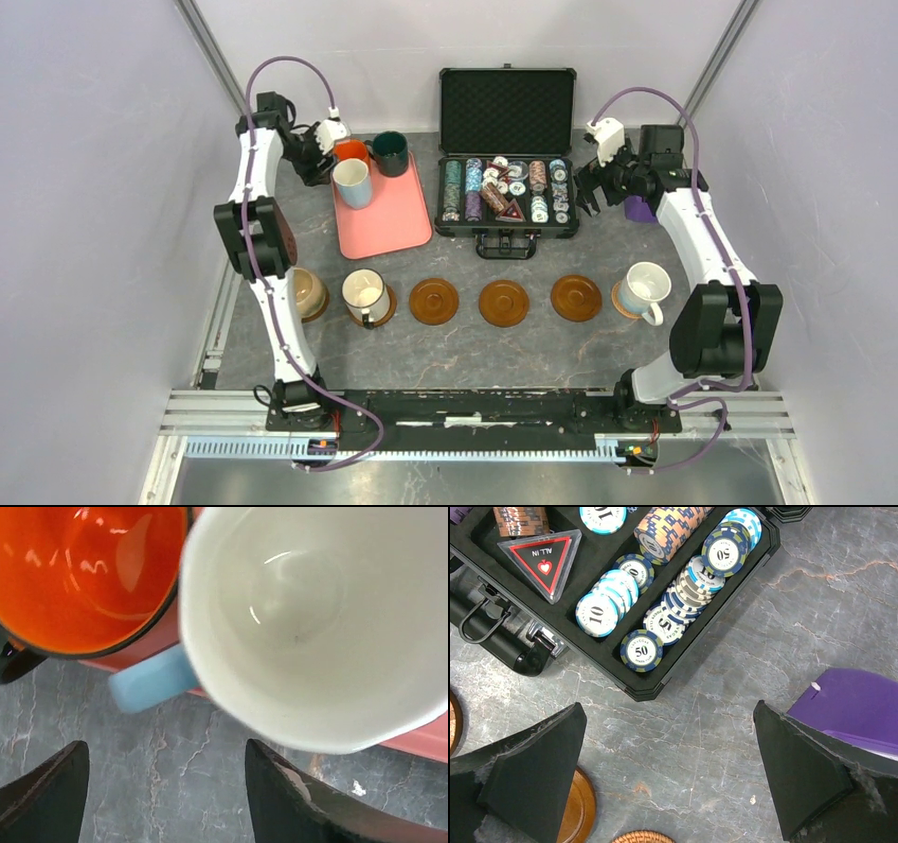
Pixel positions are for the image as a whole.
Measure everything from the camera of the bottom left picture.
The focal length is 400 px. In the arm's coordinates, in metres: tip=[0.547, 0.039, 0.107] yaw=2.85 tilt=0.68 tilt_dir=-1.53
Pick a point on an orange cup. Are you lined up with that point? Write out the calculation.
Orange cup: at (67, 559)
Spot straight below the gripper: (205, 694)
Gap right in the picture ≈ -0.072 m
Gap up in the picture ≈ 0.076 m
Picture right, in the arm's axes = (cos(yaw), sin(yaw)) = (cos(2.85), sin(2.85)) = (-0.958, 0.287)
Picture up, in the arm's axes = (-sin(yaw), cos(yaw)) = (-0.287, -0.958)
Move = gap right · picture right + gap up · picture up = -0.072 · (-0.958, 0.287) + 0.076 · (-0.287, -0.958) = (0.047, -0.093) m
Goal = tip + move = (0.547, 0.039) + (0.047, -0.093) = (0.594, -0.054) m
Length of the move = √(0.047² + (-0.093)²) = 0.104 m
Lined up (within 0.02 m)? 0.104 ≥ 0.02, so no
